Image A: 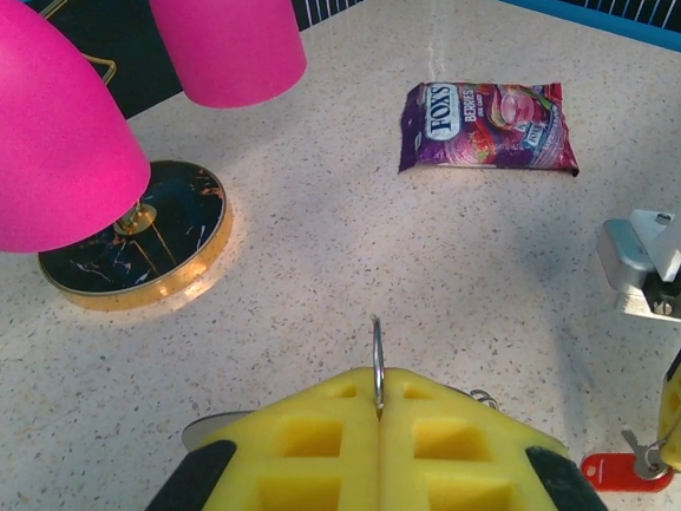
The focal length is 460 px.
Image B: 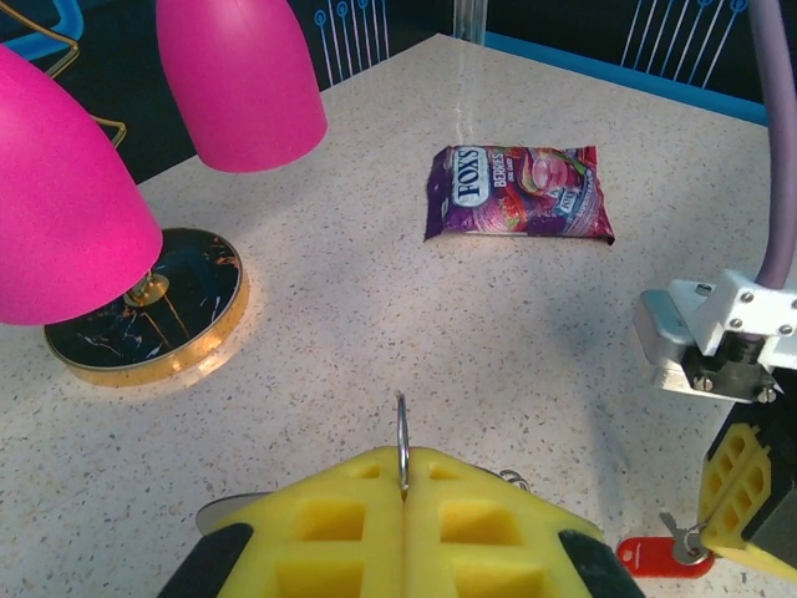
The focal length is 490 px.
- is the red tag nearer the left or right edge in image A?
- right
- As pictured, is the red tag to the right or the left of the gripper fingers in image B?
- right
